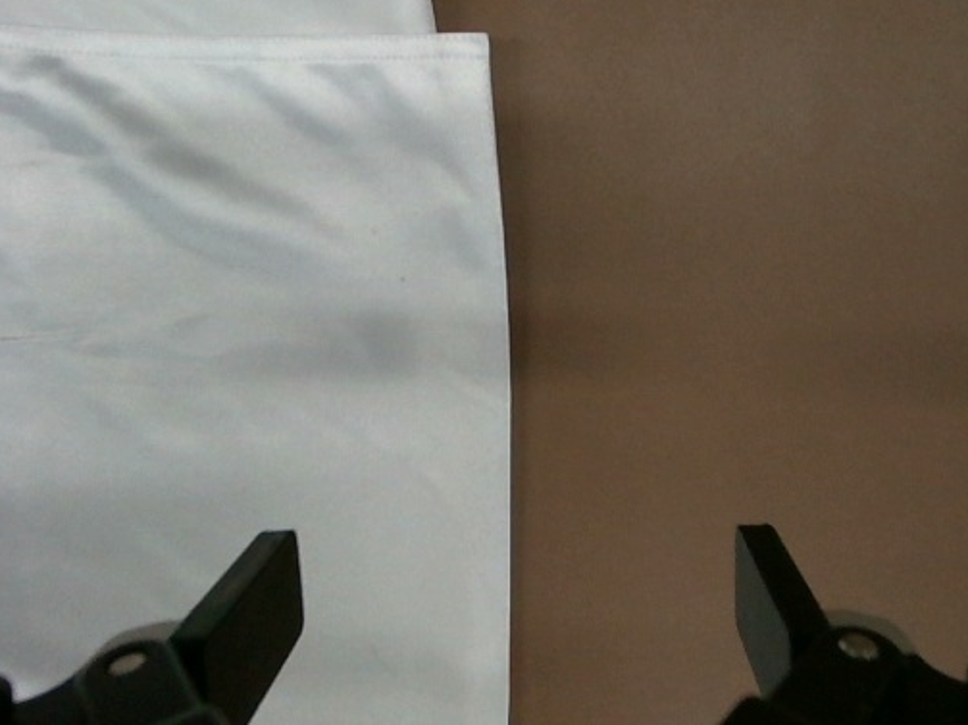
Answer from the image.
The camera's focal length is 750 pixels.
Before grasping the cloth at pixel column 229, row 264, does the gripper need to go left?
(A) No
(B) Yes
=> B
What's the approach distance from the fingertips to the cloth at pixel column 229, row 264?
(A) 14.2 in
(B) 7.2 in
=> B
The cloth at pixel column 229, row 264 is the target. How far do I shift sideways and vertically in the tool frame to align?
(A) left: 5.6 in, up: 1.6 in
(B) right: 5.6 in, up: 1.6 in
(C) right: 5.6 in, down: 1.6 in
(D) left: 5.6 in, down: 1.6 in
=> A
